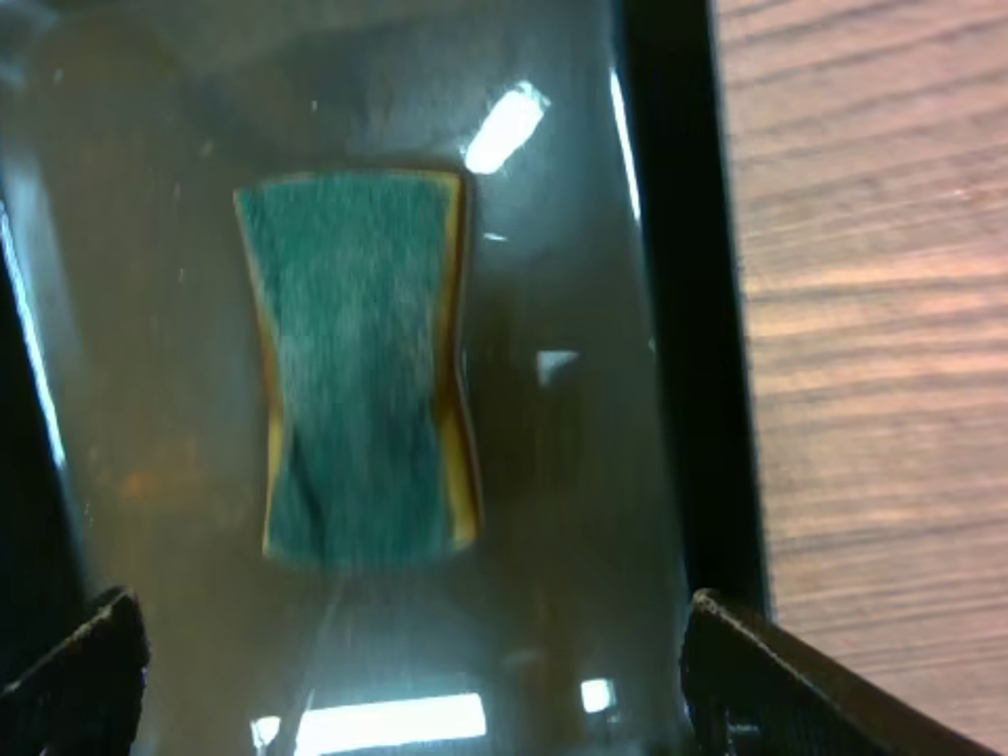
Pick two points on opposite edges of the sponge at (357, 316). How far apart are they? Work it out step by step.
True size: about 9.2 cm
Edges: (348, 172), (375, 566)
Apparent size = sqrt((375 - 348)^2 + (566 - 172)^2) = 395 px
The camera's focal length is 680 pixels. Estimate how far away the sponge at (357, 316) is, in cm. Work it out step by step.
Distance = focal length * true size / apparent size = 680 * 9.2 / 395 = 15.8 cm
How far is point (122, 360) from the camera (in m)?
0.189
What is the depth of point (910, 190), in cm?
17.4
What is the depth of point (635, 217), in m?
0.176
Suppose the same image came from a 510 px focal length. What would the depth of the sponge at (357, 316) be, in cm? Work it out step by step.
Distance = focal length * true size / apparent size = 510 * 9.2 / 395 = 11.9 cm
